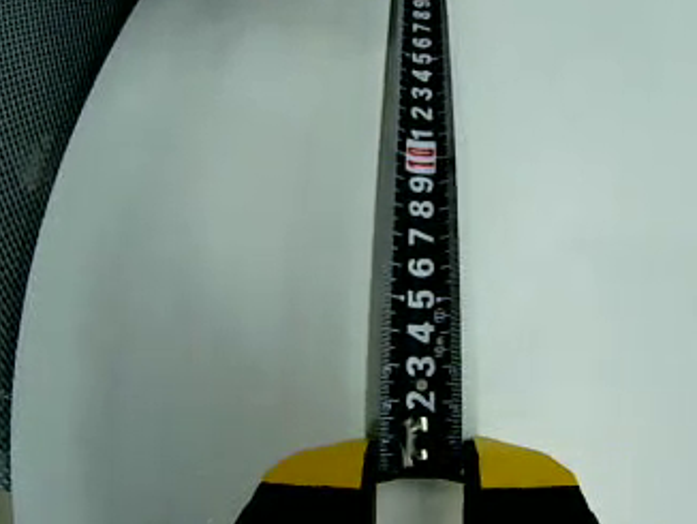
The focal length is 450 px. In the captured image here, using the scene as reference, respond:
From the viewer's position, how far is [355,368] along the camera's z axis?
141mm

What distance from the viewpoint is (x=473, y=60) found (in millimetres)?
175

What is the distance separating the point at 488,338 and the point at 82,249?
16.3cm

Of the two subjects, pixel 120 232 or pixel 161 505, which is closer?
pixel 161 505

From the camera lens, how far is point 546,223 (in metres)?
0.147

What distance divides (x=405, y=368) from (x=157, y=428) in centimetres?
9.1

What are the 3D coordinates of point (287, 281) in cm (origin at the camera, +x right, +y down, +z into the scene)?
(-2.1, 0.7, 15.3)

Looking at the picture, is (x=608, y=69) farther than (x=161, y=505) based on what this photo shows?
Yes

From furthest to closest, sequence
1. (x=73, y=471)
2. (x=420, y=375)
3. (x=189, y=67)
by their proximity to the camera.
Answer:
(x=189, y=67) > (x=73, y=471) > (x=420, y=375)

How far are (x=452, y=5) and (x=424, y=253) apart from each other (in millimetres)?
132

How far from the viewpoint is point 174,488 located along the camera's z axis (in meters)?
0.135

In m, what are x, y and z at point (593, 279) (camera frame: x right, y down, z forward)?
(0.083, 0.007, 0.139)

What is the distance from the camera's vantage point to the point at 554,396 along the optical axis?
0.423ft

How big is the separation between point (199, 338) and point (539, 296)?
0.380ft

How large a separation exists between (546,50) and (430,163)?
0.087 metres

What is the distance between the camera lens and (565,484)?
0.078 m

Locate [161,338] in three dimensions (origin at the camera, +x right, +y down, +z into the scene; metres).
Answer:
(-0.068, 0.028, 0.152)

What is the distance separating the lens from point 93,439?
0.143 metres

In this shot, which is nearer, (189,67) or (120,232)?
(120,232)

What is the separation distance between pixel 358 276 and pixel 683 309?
0.384 feet

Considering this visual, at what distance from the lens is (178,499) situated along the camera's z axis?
133 millimetres

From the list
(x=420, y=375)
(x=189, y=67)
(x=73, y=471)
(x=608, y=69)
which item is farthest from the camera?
(x=189, y=67)

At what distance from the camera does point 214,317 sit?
6.00 inches
